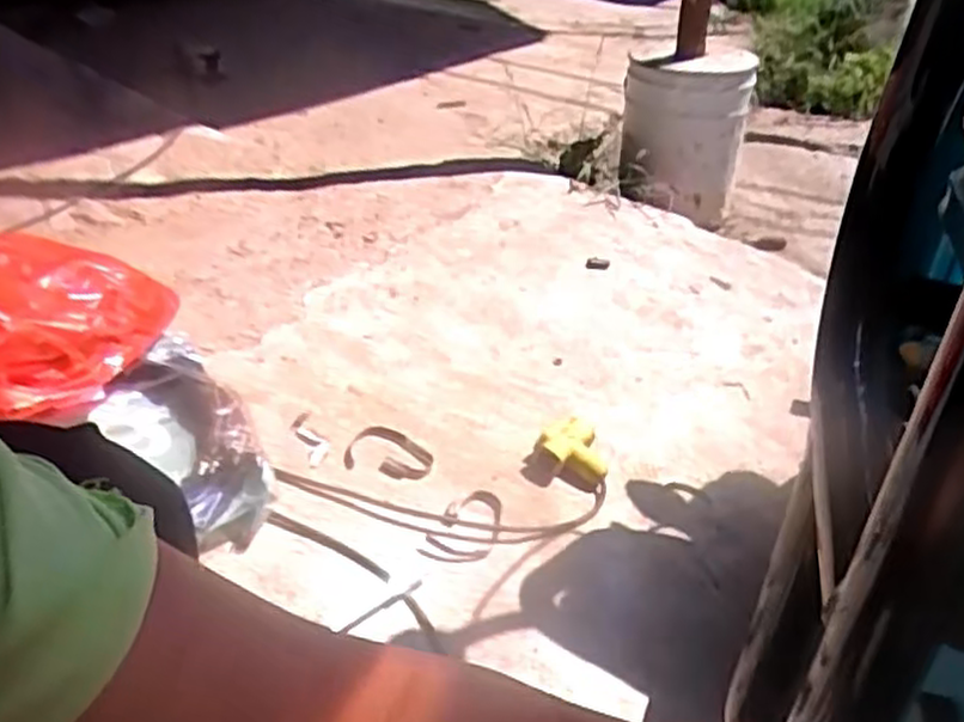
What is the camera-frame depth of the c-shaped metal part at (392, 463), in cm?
103.2
